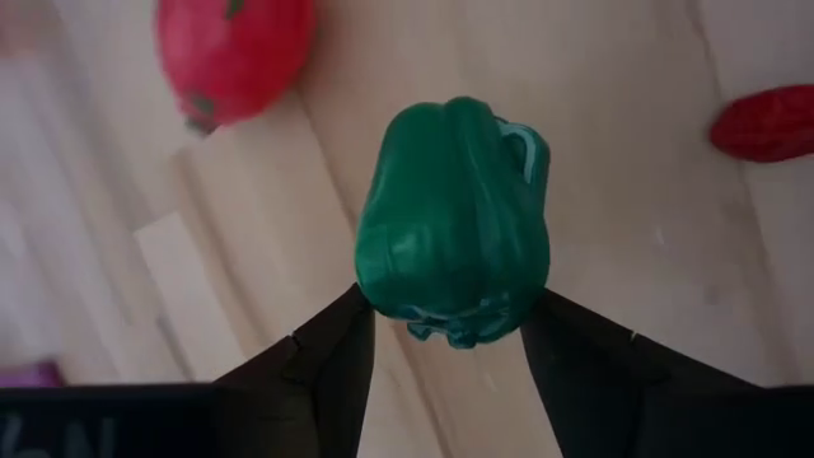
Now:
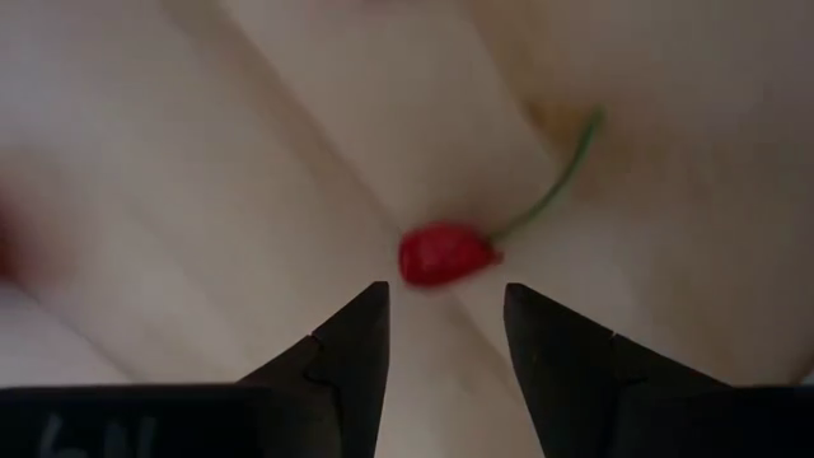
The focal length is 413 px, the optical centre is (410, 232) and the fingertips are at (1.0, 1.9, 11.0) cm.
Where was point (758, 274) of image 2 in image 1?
out of view
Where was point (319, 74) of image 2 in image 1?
out of view
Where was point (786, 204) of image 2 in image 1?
out of view
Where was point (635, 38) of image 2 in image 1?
out of view
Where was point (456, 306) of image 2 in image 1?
[742, 192]
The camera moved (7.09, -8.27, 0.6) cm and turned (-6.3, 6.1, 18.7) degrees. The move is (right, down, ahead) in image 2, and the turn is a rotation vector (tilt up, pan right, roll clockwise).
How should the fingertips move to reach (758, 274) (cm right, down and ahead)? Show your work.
In image 1: out of view, so can't triangulate
Depth: about 11.8 cm
Right of the camera: about 10.1 cm
Down from the camera: about 1.2 cm
From the fingertips = (right, down, depth) - fingertips = (10.1, 1.2, 11.8) - (1.0, 1.9, 11.0) = (9.1, -0.7, 0.8) cm
Between the fingers? no
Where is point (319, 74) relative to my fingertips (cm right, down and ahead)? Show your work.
In image 1: out of view, so can't triangulate
Depth: about 10.9 cm
Right of the camera = (x - centre x) * depth / focal length = (319 - 410) * 10.9 / 413 = -2.4 cm
Down from the camera = (y - centre y) * depth / focal length = (74 - 232) * 10.9 / 413 = -4.2 cm
From the fingertips = (right, down, depth) - fingertips = (-2.4, -4.2, 10.9) - (1.0, 1.9, 11.0) = (-3.4, -6.1, -0.1) cm
Between the fingers? no
